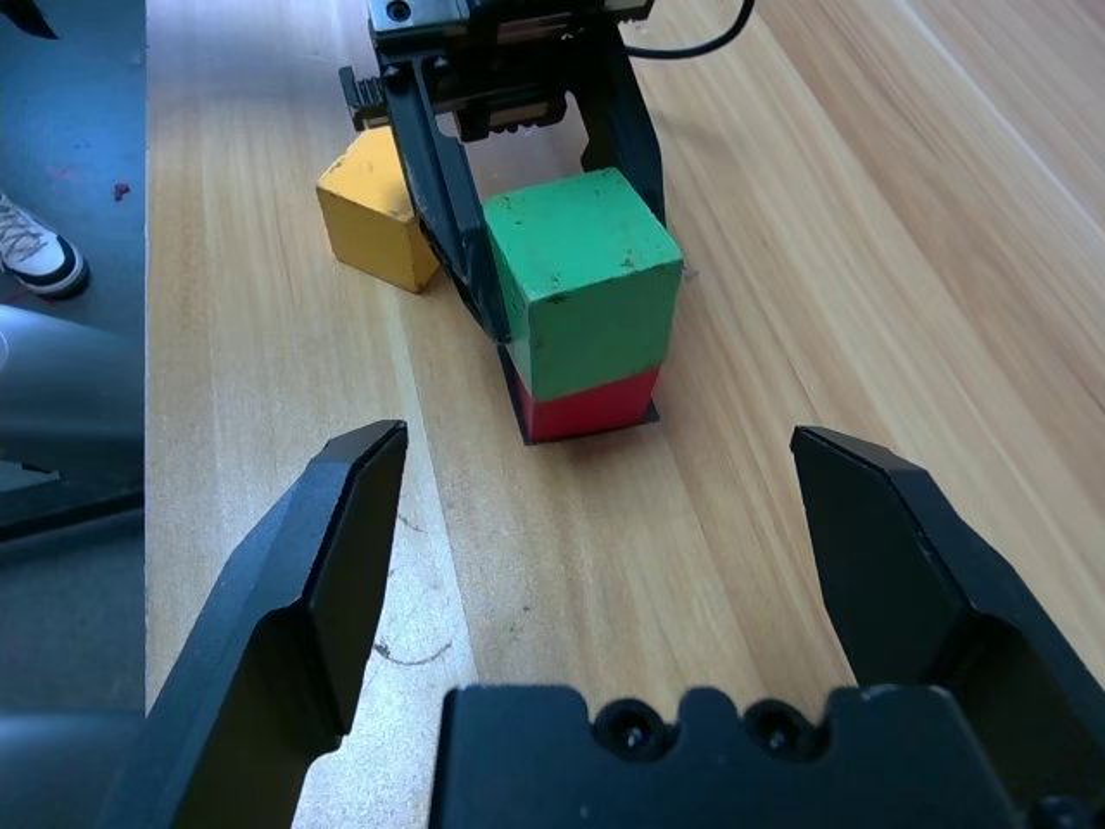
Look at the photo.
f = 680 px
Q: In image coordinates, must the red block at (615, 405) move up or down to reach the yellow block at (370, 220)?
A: up
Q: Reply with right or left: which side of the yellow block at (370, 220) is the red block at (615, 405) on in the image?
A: right
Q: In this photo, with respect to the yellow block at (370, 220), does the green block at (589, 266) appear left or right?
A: right
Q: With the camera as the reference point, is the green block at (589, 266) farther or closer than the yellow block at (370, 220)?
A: closer
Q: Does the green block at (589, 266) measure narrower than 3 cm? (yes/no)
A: no
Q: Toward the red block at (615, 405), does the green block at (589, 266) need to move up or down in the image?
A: down
